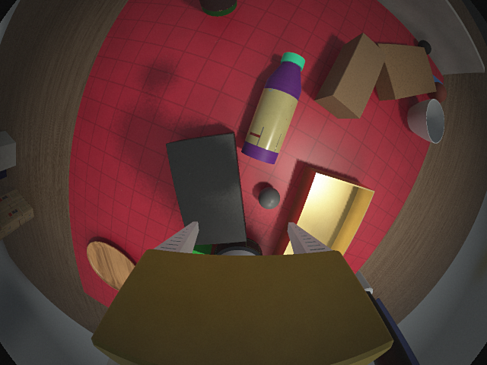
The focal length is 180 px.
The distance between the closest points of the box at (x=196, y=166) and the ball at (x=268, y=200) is 2.2cm.
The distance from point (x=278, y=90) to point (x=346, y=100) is 8.3cm.
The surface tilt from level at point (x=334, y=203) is 0 degrees.
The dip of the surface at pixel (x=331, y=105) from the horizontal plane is 90 degrees.
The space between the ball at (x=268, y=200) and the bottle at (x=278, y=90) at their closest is 3.7cm.
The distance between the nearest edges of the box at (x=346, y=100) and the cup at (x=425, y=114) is 11.9cm.
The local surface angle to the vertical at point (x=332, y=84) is 0 degrees.
